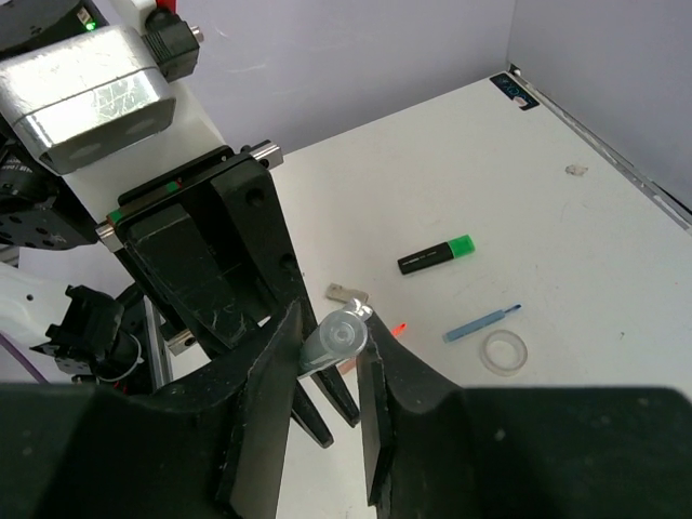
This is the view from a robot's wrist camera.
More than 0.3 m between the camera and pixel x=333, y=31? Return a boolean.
True
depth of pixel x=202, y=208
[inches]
7 in
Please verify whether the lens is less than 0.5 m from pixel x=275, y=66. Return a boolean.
False
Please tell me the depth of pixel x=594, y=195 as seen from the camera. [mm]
607 mm
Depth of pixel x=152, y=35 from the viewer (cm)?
12 cm
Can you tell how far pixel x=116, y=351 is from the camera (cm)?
51 cm
